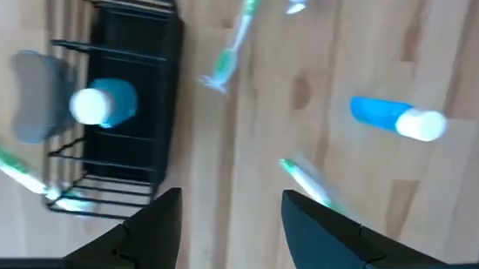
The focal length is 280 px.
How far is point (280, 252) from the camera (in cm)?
32.6
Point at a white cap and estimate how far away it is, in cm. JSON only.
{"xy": [421, 124], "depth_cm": 20.5}
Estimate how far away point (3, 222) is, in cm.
29.8
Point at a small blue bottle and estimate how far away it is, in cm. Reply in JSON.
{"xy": [104, 104], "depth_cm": 17.6}
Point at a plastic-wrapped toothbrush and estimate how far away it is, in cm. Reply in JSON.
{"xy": [10, 164], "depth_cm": 27.6}
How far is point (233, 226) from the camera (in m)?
0.32
